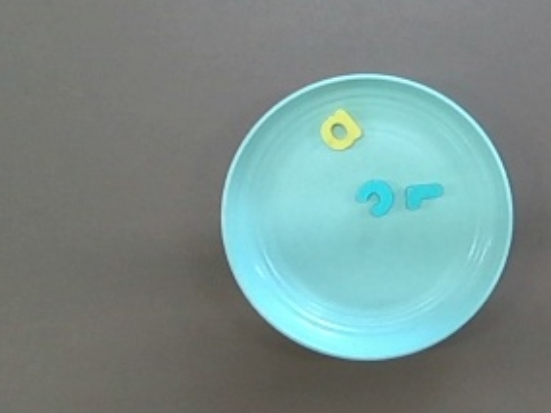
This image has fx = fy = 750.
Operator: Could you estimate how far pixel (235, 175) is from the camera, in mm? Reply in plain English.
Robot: The depth of pixel (235, 175) is 514 mm.
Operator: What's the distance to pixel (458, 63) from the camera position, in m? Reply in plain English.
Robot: In this image, the depth of pixel (458, 63) is roughly 0.504 m.
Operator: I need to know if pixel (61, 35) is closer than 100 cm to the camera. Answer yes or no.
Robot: yes
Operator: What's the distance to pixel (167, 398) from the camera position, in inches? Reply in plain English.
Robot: The estimated depth of pixel (167, 398) from the camera is 22.6 in.
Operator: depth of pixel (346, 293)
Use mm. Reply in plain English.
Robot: The distance from the camera to pixel (346, 293) is 538 mm.
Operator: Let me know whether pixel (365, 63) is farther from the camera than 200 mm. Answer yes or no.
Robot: yes
